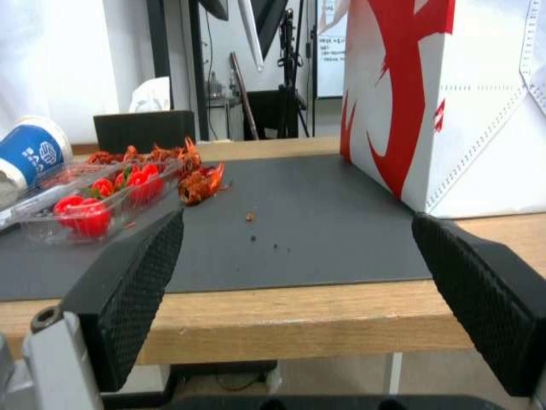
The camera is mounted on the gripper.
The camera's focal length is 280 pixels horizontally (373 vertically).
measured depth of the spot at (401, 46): 30 cm
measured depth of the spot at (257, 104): 273 cm
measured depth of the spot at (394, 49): 31 cm
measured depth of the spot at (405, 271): 20 cm
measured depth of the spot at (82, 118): 76 cm
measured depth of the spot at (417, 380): 106 cm
